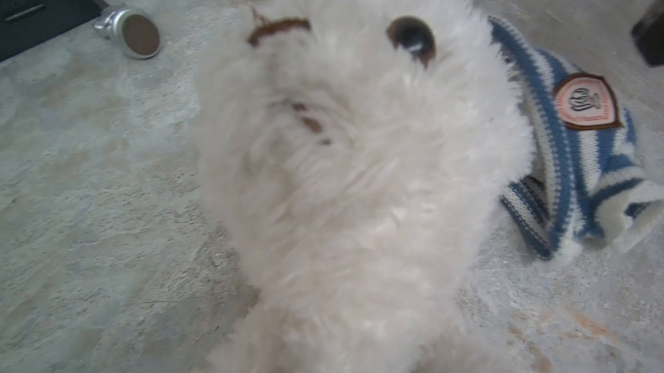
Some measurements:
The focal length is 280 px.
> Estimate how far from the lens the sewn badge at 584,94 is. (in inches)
about 6.5 in
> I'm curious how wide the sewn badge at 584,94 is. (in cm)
about 3.6 cm
